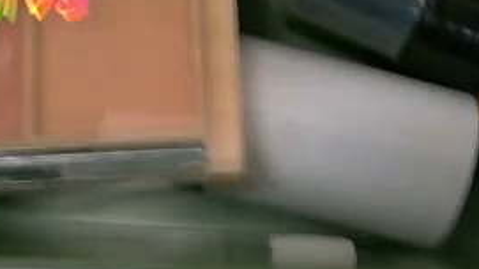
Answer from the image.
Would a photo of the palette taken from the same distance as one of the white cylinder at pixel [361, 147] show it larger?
Yes

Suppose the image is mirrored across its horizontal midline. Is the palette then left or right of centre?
Left

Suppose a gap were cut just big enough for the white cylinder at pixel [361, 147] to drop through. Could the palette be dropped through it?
No

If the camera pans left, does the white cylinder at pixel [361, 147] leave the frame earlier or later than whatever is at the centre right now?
Earlier

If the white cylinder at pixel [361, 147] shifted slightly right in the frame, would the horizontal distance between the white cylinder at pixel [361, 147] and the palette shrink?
No

